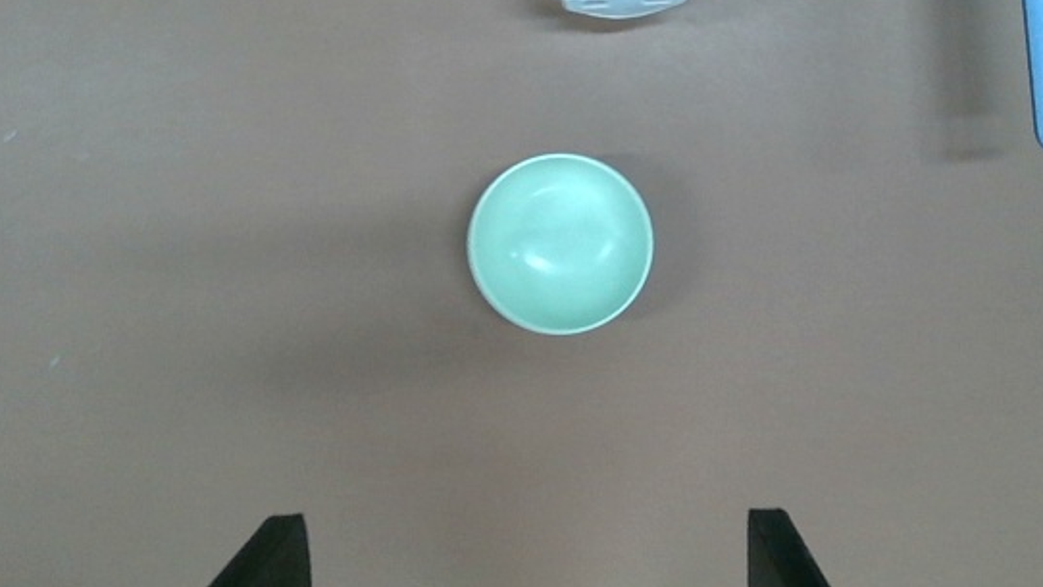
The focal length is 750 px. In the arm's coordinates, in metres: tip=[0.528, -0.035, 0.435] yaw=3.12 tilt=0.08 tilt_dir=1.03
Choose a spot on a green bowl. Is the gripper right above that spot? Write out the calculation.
Green bowl: pixel (559, 239)
Where the gripper would land: (579, 231)
Offset right in the picture ≈ -0.016 m
Offset up in the picture ≈ -0.006 m
Picture right, in the arm's axes = (cos(yaw), sin(yaw)) = (cos(3.12), sin(3.12)) = (-1.000, 0.022)
Picture up, in the arm's axes = (-sin(yaw), cos(yaw)) = (-0.022, -1.000)
Move = offset right × picture right + offset up × picture up = -0.016 × (-1.000, 0.022) + (-0.006) × (-0.022, -1.000) = (0.016, 0.006) m
Goal = tip + move = (0.528, -0.035) + (0.016, 0.006) = (0.544, -0.029) m
Length of the move = √(0.016² + 0.006²) = 0.017 m
Lined up (within 0.02 m)? 0.017 < 0.02, so yes
